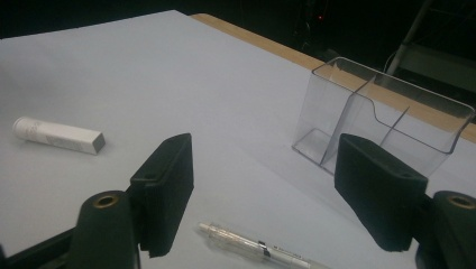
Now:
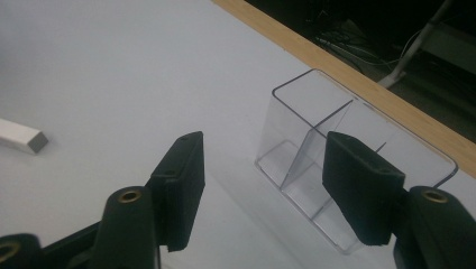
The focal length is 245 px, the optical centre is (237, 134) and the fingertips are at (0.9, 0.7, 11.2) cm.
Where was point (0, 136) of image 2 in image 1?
[67, 138]
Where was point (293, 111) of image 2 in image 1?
[334, 82]
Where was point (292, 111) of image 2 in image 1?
[333, 82]
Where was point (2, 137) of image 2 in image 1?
[69, 138]
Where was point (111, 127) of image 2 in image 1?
[158, 128]
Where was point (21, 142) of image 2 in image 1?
[87, 142]
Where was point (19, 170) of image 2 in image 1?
[85, 168]
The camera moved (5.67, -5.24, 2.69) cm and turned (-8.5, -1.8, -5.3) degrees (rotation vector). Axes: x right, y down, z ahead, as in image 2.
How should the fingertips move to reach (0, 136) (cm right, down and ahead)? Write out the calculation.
In image 1: (67, 138)
Lens distortion: small
Corrected for the turn = (67, 138) rotated by (8.5, 1.8, 5.3) degrees = (78, 86)
Parallax in x = 78 − 0 = 78 px
Pixels from centre = 78 − 237 = -159 px
Depth = (focal length × move right − pixels from centre × move ahead) / parallax = (245 × 5.67 − (-159) × 2.69) / 78 = (1389.15 − (-427.71)) / 78 = 1816.86 / 78 = 23.3 cm
Right of the camera ≈ -22.8 cm
Down from the camera ≈ 0.2 cm
Offset = (right, down, depth) − fingertips = (-22.8, 0.2, 23.3) − (0.9, 0.7, 11.2) = (-23.7, -0.5, 12.1) cm
Between the fingers? no
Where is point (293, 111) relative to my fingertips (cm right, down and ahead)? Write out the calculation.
In image 1: (334, 82)
Lens distortion: small
Corrected for the turn = (334, 82) rotated by (8.5, 1.8, 5.3) degrees = (354, 52)
Parallax in x = 354 − 293 = 61 px
Pixels from centre = 354 − 237 = 117 px
Depth = (focal length × move right − pixels from centre × move ahead) / parallax = (245 × 5.67 − 117 × 2.69) / 61 = (1389.15 − 314.73) / 61 = 1074.42 / 61 = 17.6 cm
Right of the camera = (x − centre x) × depth / focal length = (293 − 237) × 17.6 / 245 = 4.0 cm
Down from the camera = (y − centre y) × depth / focal length = (111 − 134) × 17.6 / 245 = -1.7 cm
Offset = (right, down, depth) − fingertips = (4.0, -1.7, 17.6) − (0.9, 0.7, 11.2) = (3.1, -2.4, 6.4) cm
Between the fingers? no
